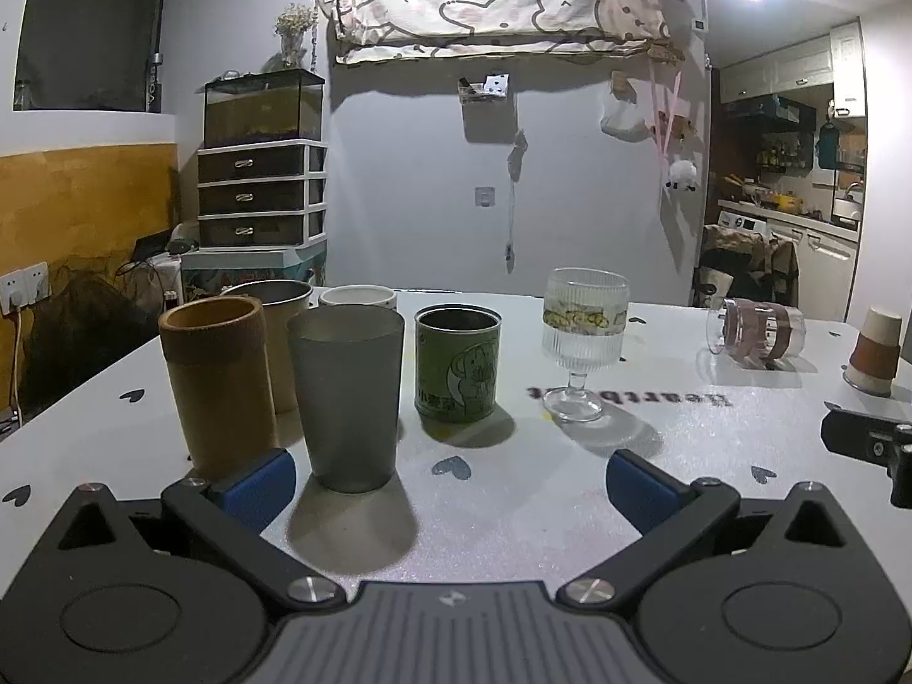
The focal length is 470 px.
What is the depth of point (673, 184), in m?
1.173
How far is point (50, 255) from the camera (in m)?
0.813
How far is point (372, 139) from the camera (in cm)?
123.6
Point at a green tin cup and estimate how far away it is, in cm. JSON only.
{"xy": [457, 336], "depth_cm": 36.5}
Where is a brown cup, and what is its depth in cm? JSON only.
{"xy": [211, 339], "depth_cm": 24.9}
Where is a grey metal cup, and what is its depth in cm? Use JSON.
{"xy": [344, 348], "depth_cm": 25.5}
